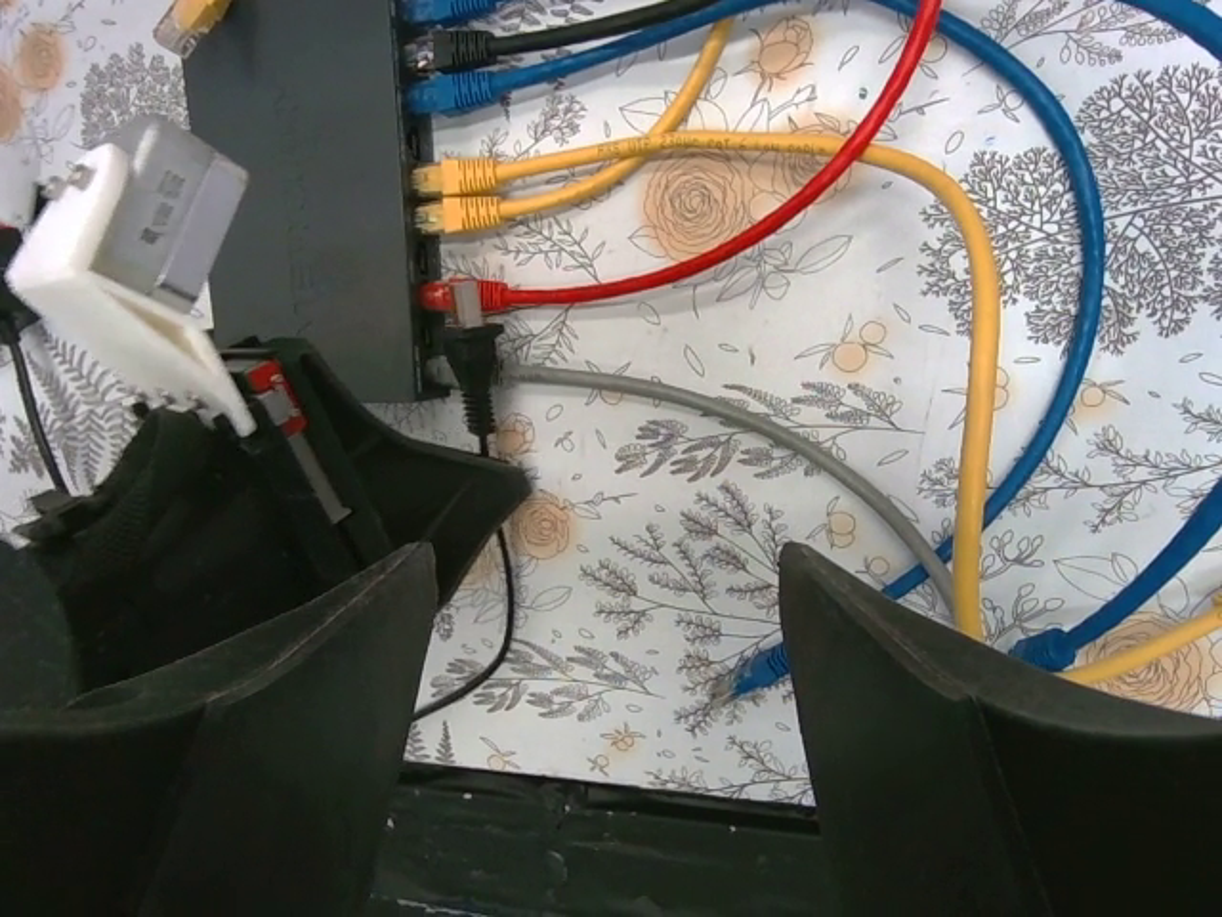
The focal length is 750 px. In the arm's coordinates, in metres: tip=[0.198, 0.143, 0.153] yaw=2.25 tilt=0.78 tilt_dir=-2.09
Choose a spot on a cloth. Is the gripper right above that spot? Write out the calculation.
Cloth: pixel (821, 287)
Going straight down, the gripper lands at: (737, 462)
Offset right in the picture ≈ 0.028 m
Offset up in the picture ≈ 0.063 m
Picture right, in the arm's axes = (cos(yaw), sin(yaw)) = (cos(2.25), sin(2.25)) = (-0.628, 0.778)
Picture up, in the arm's axes = (-sin(yaw), cos(yaw)) = (-0.778, -0.628)
Move = offset right × picture right + offset up × picture up = 0.028 × (-0.628, 0.778) + 0.063 × (-0.778, -0.628) = (-0.067, -0.018) m
Goal = tip + move = (0.198, 0.143) + (-0.067, -0.018) = (0.131, 0.125) m
Length of the move = √((-0.067)² + (-0.018)²) = 0.069 m
Lined up (within 0.02 m)? 0.069 ≥ 0.02, so no
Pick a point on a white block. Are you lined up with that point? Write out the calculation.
White block: pixel (125, 239)
Going straight down, the gripper lands at: (737, 462)
Offset right in the picture ≈ -0.111 m
Offset up in the picture ≈ 0.066 m
Picture right, in the arm's axes = (cos(yaw), sin(yaw)) = (cos(2.25), sin(2.25)) = (-0.628, 0.778)
Picture up, in the arm's axes = (-sin(yaw), cos(yaw)) = (-0.778, -0.628)
Move = offset right × picture right + offset up × picture up = -0.111 × (-0.628, 0.778) + 0.066 × (-0.778, -0.628) = (0.018, -0.128) m
Goal = tip + move = (0.198, 0.143) + (0.018, -0.128) = (0.216, 0.015) m
Length of the move = √(0.018² + (-0.128)²) = 0.129 m
Lined up (within 0.02 m)? 0.129 ≥ 0.02, so no
